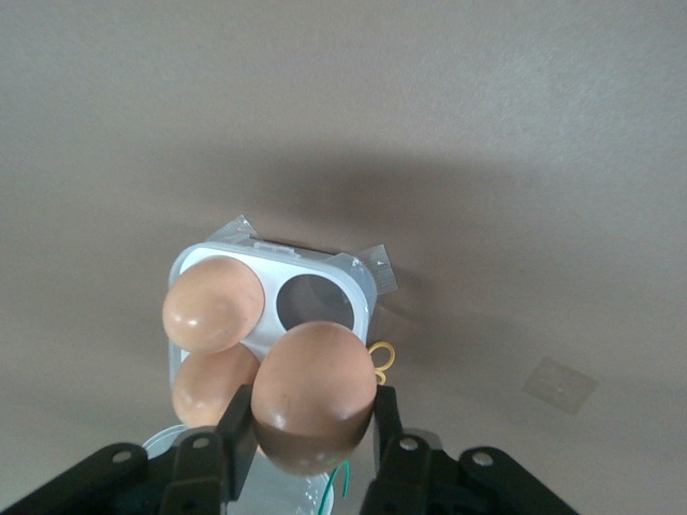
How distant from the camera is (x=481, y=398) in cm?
22.3

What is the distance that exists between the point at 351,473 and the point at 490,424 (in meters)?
0.09

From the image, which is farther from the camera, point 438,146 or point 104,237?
point 104,237

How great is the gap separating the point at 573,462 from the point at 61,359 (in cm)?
33.2

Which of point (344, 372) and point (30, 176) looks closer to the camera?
point (344, 372)

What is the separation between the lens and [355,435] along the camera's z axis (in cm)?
13.5

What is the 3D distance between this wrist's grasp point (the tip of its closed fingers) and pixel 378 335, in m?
0.07

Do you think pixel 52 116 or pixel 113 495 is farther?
pixel 52 116

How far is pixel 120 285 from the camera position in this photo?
26.0 centimetres

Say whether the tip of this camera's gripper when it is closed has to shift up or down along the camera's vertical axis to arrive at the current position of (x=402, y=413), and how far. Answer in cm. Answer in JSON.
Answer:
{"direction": "down", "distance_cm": 2.9}

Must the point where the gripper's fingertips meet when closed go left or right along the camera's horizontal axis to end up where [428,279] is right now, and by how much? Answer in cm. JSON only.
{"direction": "right", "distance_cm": 5.3}

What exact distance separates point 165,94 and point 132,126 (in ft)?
0.09

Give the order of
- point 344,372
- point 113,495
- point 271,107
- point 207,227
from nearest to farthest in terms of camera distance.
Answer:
point 113,495
point 344,372
point 271,107
point 207,227

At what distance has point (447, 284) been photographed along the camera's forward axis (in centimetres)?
21.1

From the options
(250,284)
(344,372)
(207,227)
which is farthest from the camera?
(207,227)

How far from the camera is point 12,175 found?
0.844 feet

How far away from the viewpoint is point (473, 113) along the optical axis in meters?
0.19

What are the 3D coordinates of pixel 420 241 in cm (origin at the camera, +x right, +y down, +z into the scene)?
(3.7, -0.9, 20.8)

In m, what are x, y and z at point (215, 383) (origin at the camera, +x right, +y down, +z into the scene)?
(-0.058, 0.055, 0.184)

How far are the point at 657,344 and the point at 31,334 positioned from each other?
382 millimetres

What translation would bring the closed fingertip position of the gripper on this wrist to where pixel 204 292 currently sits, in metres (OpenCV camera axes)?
(-0.049, -0.046, 0.011)

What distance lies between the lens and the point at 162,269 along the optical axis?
0.818ft

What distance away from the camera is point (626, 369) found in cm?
20.1

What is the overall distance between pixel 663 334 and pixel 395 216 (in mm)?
137

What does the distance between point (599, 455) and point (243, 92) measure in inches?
10.35

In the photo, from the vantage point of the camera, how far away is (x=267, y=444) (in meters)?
0.13

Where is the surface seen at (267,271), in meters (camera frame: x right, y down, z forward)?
(-0.036, 0.006, 0.191)
